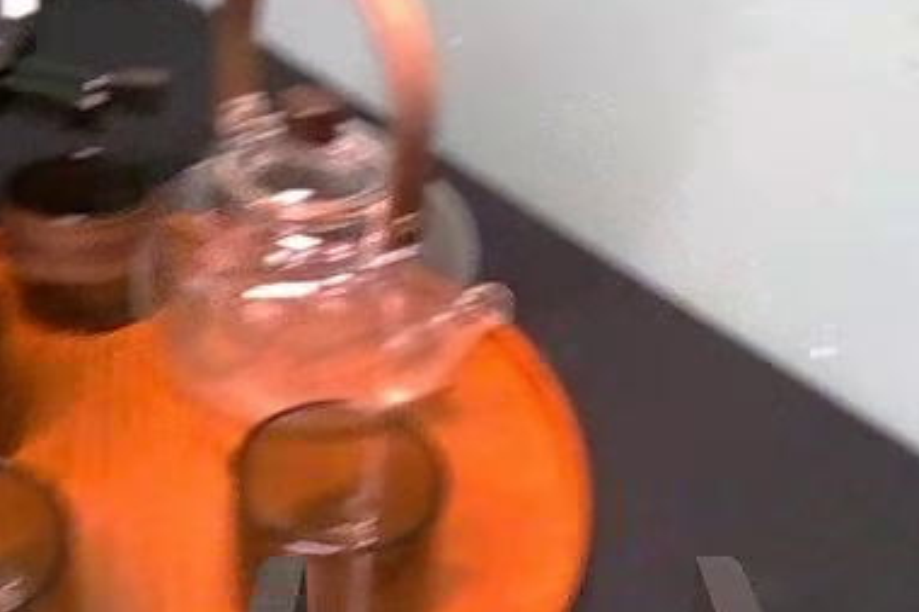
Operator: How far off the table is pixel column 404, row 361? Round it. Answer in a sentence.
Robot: Its height is 5 cm.
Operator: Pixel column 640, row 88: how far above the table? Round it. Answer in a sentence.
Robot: Its height is 10 cm.
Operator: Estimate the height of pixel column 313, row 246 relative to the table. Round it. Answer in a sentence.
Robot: Its height is 8 cm.
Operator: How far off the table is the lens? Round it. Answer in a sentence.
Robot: The camera is at 26 cm.
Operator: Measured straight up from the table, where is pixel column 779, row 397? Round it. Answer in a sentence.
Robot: Its height is 0 cm.
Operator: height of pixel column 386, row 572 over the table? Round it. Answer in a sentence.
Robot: It's 5 cm up.
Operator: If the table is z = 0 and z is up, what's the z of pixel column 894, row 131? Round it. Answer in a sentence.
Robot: It's 13 cm up.
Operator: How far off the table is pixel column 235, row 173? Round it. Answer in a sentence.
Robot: Its height is 10 cm.
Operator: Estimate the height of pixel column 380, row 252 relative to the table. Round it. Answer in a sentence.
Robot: It's 9 cm up.
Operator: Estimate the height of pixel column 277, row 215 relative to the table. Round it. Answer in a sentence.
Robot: Its height is 9 cm.
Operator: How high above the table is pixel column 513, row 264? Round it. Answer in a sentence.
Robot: Its height is 0 cm.
